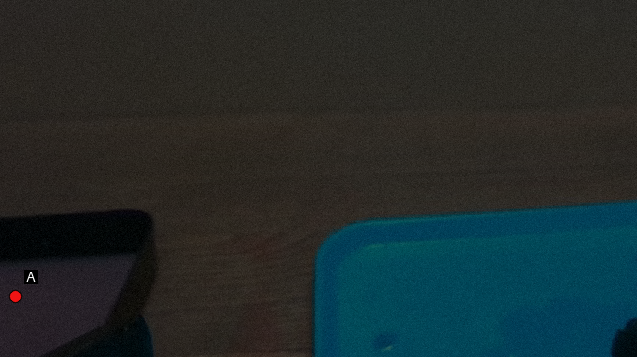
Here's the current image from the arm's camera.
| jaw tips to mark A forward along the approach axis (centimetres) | 18.2 |
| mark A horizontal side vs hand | left |
